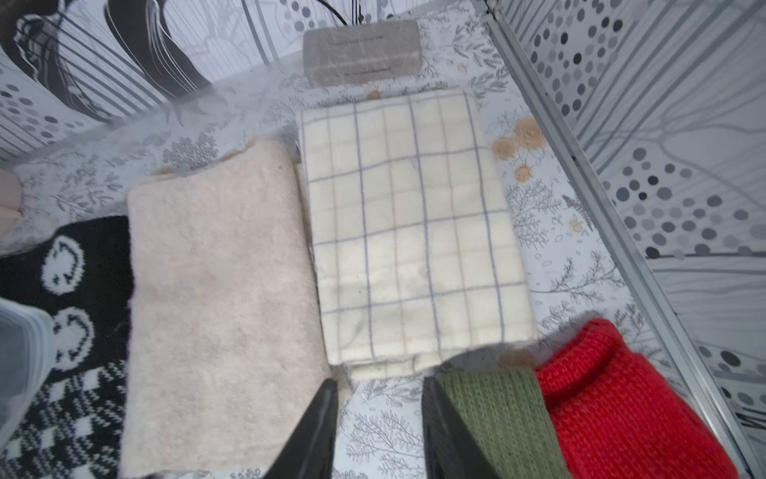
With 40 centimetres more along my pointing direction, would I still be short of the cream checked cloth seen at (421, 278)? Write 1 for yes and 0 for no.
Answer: 0
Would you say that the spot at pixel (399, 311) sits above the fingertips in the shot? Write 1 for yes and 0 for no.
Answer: 1.
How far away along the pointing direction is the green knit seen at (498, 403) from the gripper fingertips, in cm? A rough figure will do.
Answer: About 8 centimetres, forward only.
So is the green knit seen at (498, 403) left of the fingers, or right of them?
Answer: My answer: right.
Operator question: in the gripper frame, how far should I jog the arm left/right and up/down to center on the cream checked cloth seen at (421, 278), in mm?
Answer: Move 40 millimetres to the right and 62 millimetres down.
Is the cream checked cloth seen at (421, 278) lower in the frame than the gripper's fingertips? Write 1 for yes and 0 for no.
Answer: 0.
